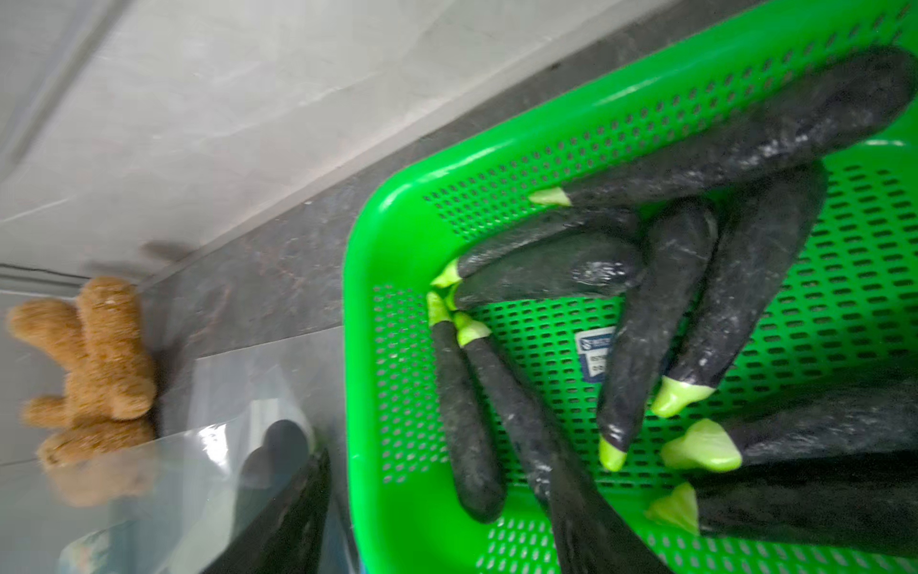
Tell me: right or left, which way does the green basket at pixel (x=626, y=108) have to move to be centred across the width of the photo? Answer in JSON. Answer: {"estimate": "left"}
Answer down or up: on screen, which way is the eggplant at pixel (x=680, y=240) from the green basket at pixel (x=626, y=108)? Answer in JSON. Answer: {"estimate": "down"}
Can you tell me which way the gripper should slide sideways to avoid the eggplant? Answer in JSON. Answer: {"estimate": "left"}
